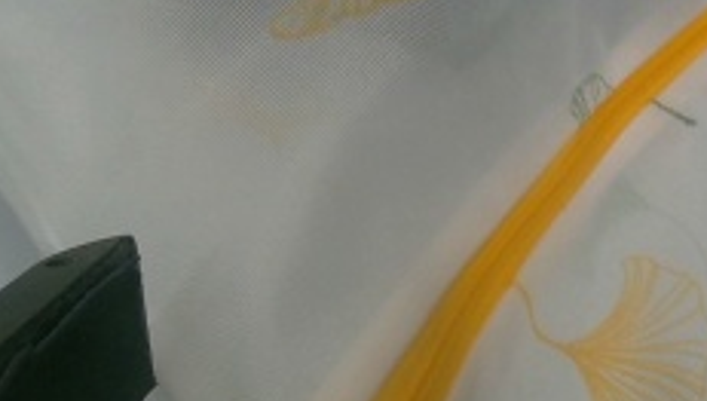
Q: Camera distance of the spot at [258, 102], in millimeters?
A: 196
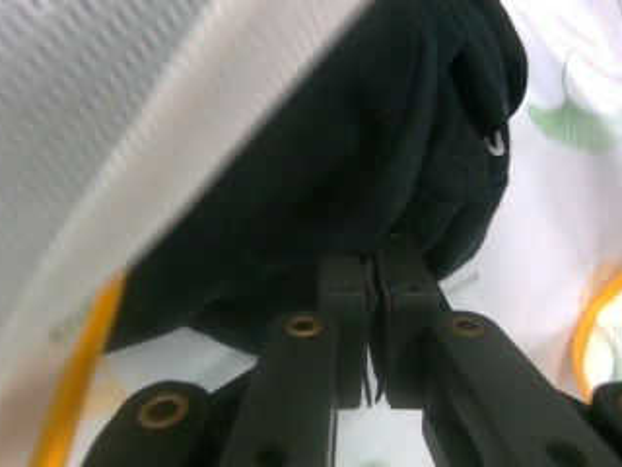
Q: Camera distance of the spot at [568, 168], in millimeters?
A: 203
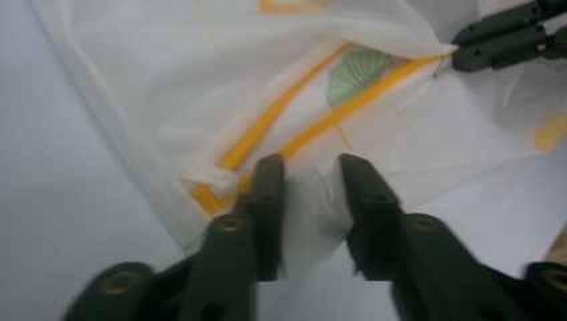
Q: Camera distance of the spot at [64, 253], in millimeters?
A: 100
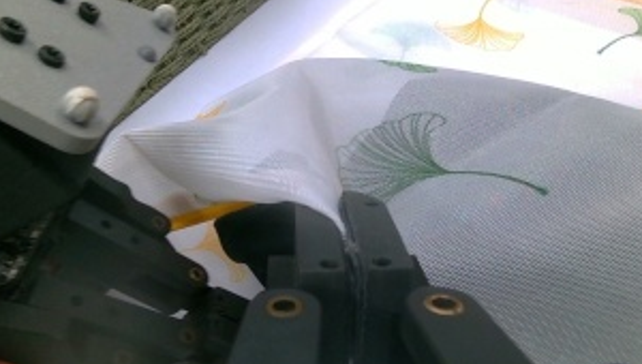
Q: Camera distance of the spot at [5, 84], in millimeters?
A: 70
